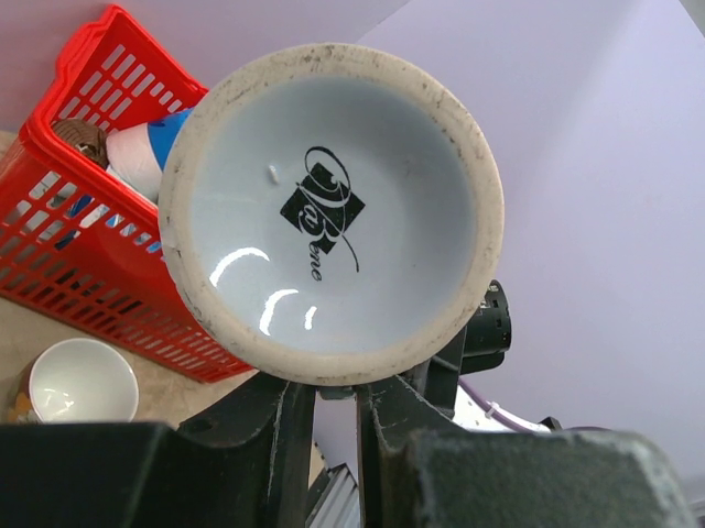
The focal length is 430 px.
The spot at pixel column 19, row 32 lies at roughly nineteen inches from the camera.
The spot at pixel column 219, row 18 lies at roughly twenty-five inches from the camera.
The spot at pixel column 117, row 211 lies at roughly fifteen inches from the camera.
